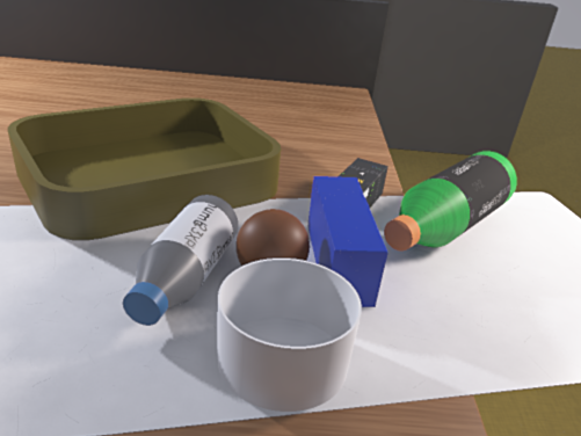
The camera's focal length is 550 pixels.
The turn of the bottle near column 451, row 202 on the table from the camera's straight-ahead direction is 39 deg.
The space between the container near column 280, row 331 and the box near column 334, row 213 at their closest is 3 cm.
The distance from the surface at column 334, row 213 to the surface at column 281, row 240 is 6 cm.
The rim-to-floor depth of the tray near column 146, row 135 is 4 cm.
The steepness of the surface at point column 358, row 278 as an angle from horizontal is 90 deg.
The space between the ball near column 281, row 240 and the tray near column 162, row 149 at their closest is 9 cm.
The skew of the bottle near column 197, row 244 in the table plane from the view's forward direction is 12 deg.
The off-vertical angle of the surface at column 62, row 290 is 90 deg.
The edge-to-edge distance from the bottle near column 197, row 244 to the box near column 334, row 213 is 7 cm.
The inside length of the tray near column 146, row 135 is 24 cm.
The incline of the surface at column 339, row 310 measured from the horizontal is 89 deg.
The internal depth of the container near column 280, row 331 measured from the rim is 6 cm.
